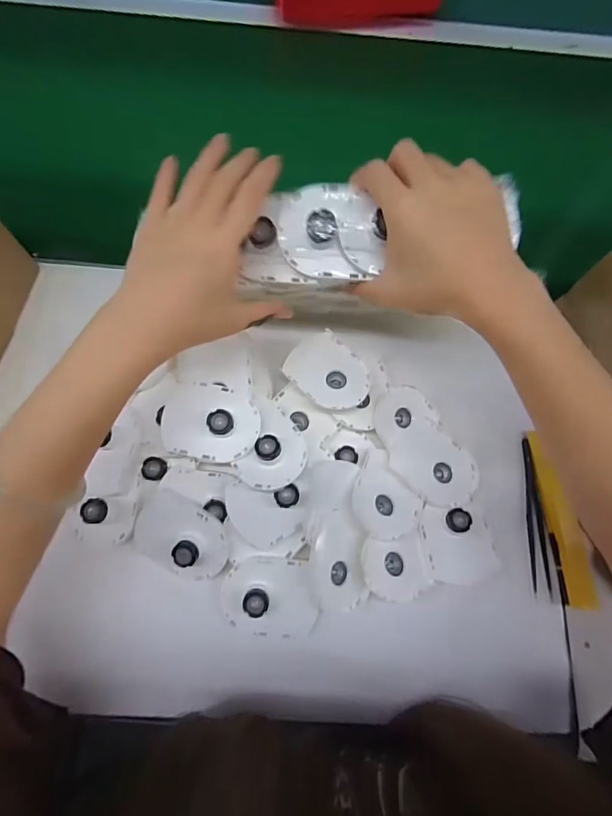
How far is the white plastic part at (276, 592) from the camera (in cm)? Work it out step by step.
Opposite edges: (220, 602), (317, 603)
Real size ≈ 7.5 cm
Size in pixels = √((317 - 220)² + (603 - 602)²) = 97 px
Focal length ≈ 410 px
Distance = focal length × real size / size in pixels = 410 × 7.5 / 97 = 31.7 cm
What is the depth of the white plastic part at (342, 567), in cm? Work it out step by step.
Opposite edges: (334, 510), (345, 612)
Real size ≈ 8.1 cm
Size in pixels = √((345 - 334)² + (612 - 510)²) = 103 px
Distance = focal length × real size / size in pixels = 410 × 8.1 / 103 = 32.2 cm
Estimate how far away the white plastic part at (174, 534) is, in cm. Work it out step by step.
Opposite edges: (139, 511), (226, 563)
Real size ≈ 8.0 cm
Size in pixels = √((226 - 139)² + (563 - 511)²) = 101 px
Distance = focal length × real size / size in pixels = 410 × 8.0 / 101 = 32.5 cm
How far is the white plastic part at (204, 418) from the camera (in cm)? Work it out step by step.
Opposite edges: (160, 422), (260, 422)
Real size ≈ 7.8 cm
Size in pixels = 260 - 160 = 100 px
Distance = focal length × real size / size in pixels = 410 × 7.8 / 100 = 32.0 cm
